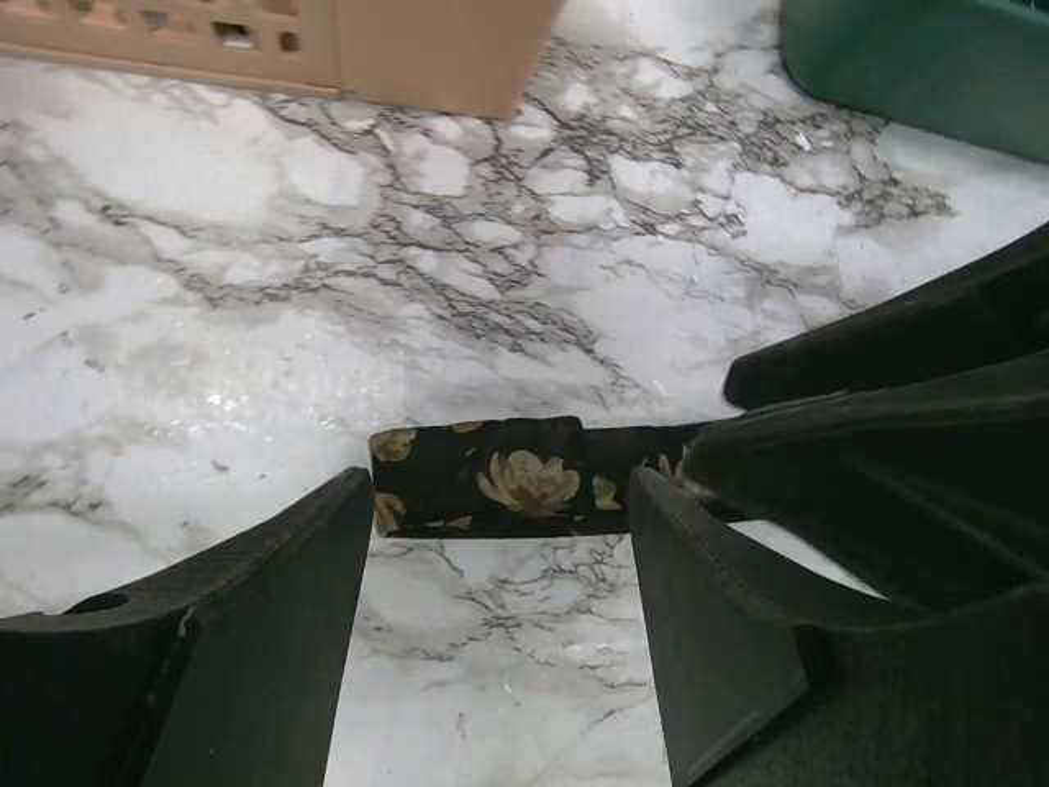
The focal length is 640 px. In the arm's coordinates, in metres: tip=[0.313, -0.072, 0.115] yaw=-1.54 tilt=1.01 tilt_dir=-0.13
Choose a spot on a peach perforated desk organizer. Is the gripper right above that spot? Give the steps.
Peach perforated desk organizer: at (446, 56)
Going straight down, the gripper lands at: (459, 481)
Error right in the image ≈ -0.006 m
Error up in the image ≈ 0.146 m
Image right, in the arm's axes = (cos(yaw), sin(yaw)) = (cos(-1.54), sin(-1.54)) = (0.031, -1.000)
Image up, in the arm's axes = (-sin(yaw), cos(yaw)) = (1.000, 0.031)
Move = error right × image right + error up × image up = -0.006 × (0.031, -1.000) + 0.146 × (1.000, 0.031) = (0.146, 0.011) m
New position = tip + move = (0.313, -0.072) + (0.146, 0.011) = (0.459, -0.061) m
Distance to move = √(0.146² + 0.011²) = 0.146 m
Lined up (within 0.02 m)? 0.146 ≥ 0.02, so no
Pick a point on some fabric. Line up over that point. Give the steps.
Fabric: at (518, 476)
Going straight down, the gripper lands at: (459, 481)
Error right in the image ≈ 0.021 m
Error up in the image ≈ 0.002 m
Image right, in the arm's axes = (cos(yaw), sin(yaw)) = (cos(-1.54), sin(-1.54)) = (0.031, -1.000)
Image up, in the arm's axes = (-sin(yaw), cos(yaw)) = (1.000, 0.031)
Move = error right × image right + error up × image up = 0.021 × (0.031, -1.000) + 0.002 × (1.000, 0.031) = (0.003, -0.021) m
New position = tip + move = (0.313, -0.072) + (0.003, -0.021) = (0.316, -0.093) m
Distance to move = √(0.003² + (-0.021)²) = 0.021 m
Lined up before moving (within 0.02 m)? 0.021 ≥ 0.02, so no
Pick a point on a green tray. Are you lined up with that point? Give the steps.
Green tray: at (956, 69)
Going straight down, the gripper lands at: (459, 481)
Error right in the image ≈ 0.203 m
Error up in the image ≈ 0.170 m
Image right, in the arm's axes = (cos(yaw), sin(yaw)) = (cos(-1.54), sin(-1.54)) = (0.031, -1.000)
Image up, in the arm's axes = (-sin(yaw), cos(yaw)) = (1.000, 0.031)
Move = error right × image right + error up × image up = 0.203 × (0.031, -1.000) + 0.170 × (1.000, 0.031) = (0.176, -0.198) m
New position = tip + move = (0.313, -0.072) + (0.176, -0.198) = (0.489, -0.270) m
Distance to move = √(0.176² + (-0.198)²) = 0.265 m
Lined up (within 0.02 m)? 0.265 ≥ 0.02, so no
